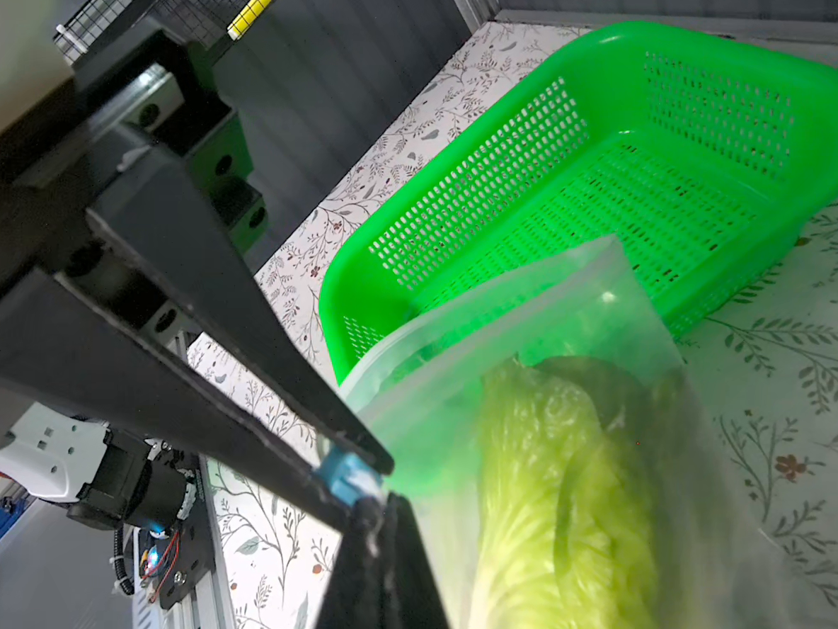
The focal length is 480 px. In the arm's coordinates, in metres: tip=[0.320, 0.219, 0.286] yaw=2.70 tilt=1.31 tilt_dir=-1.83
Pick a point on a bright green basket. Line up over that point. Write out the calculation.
Bright green basket: at (679, 141)
Going straight down, the gripper lands at: (554, 619)
Offset right in the image ≈ 0.152 m
Offset up in the image ≈ 0.329 m
Image right, in the arm's axes = (cos(yaw), sin(yaw)) = (cos(2.70), sin(2.70)) = (-0.904, 0.427)
Image up, in the arm's axes = (-sin(yaw), cos(yaw)) = (-0.427, -0.904)
Move = offset right × image right + offset up × image up = 0.152 × (-0.904, 0.427) + 0.329 × (-0.427, -0.904) = (-0.278, -0.233) m
Goal = tip + move = (0.320, 0.219) + (-0.278, -0.233) = (0.042, -0.014) m
Length of the move = √((-0.278)² + (-0.233)²) = 0.363 m
Lined up before the move (within 0.02 m)? 0.363 ≥ 0.02, so no
